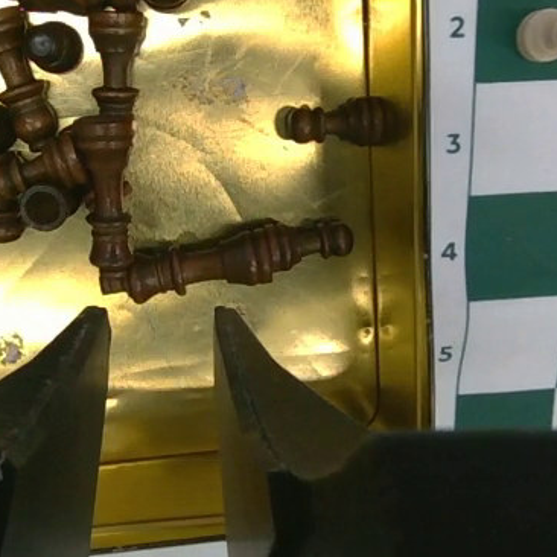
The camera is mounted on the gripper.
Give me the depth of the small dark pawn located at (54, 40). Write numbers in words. Eighteen centimetres.
